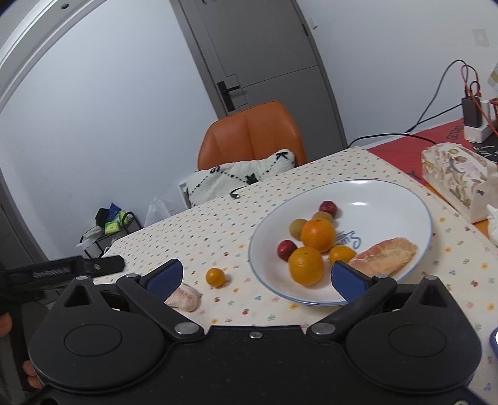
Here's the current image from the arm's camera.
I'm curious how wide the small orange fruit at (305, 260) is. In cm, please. 3.4
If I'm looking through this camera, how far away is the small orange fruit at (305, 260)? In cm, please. 21.4
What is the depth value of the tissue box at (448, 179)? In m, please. 0.225
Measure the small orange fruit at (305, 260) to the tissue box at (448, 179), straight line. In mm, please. 223
